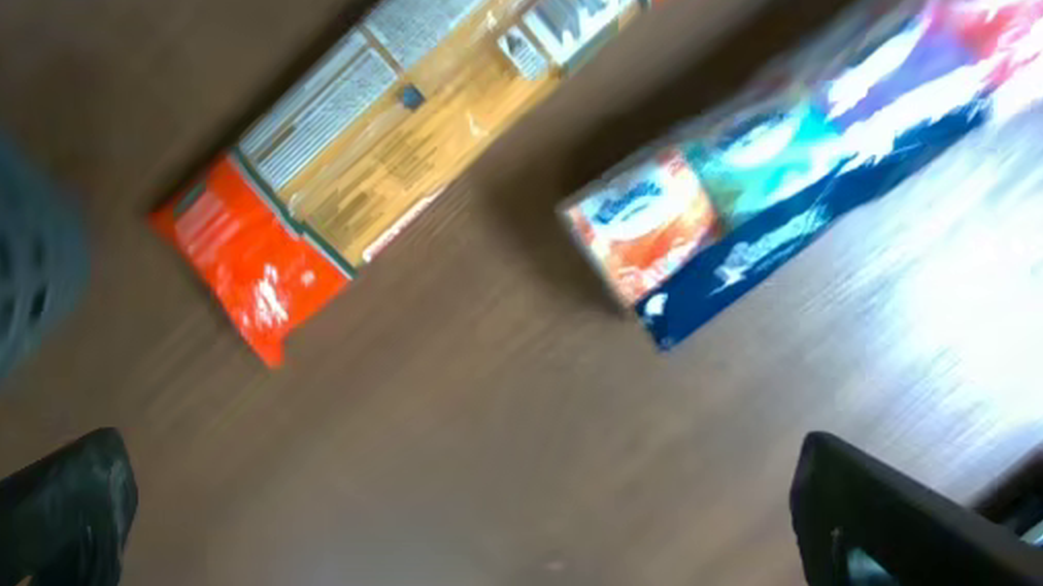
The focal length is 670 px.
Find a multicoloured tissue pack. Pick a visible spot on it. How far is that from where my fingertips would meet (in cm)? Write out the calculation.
Where the fingertips would meet: at (462, 465), depth ≈ 9.5 cm
Multicoloured tissue pack: at (926, 67), depth ≈ 24.7 cm
Forward = object depth − fingertip depth = 24.7 − 9.5 = 15.2 cm
Right of the fingertips ≈ 17.2 cm
Down from the fingertips ≈ -9.2 cm
Distance = √(forward² + right² + down²) = √(15.2² + 17.2² + (-9.2)²) = 24.7 cm
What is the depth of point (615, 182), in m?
0.271
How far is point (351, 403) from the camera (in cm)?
34.2
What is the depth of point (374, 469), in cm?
34.5
